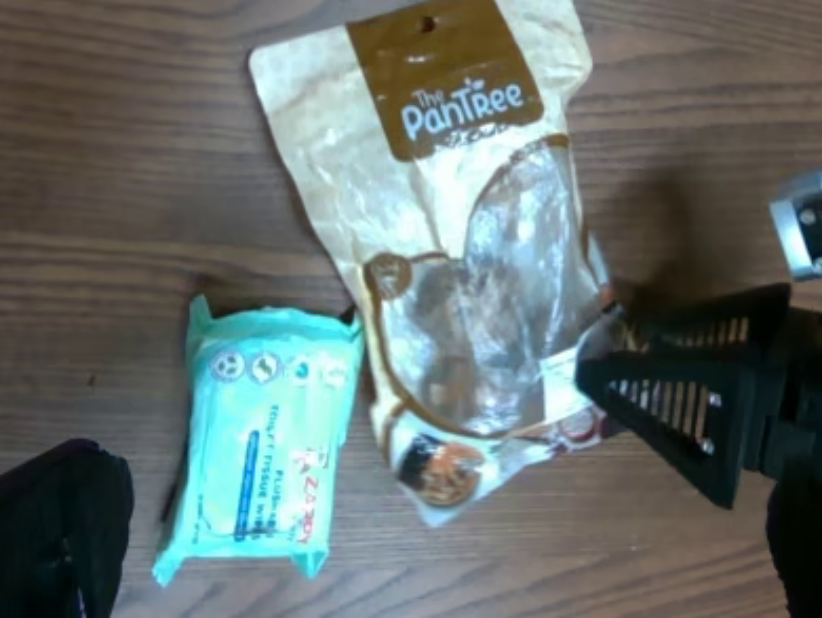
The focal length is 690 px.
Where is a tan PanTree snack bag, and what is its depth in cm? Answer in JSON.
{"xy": [414, 98], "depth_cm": 28.7}
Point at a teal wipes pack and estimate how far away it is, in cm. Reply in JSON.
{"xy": [275, 357], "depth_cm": 29.4}
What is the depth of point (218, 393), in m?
0.285
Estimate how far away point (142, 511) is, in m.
0.308
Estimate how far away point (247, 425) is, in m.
0.290
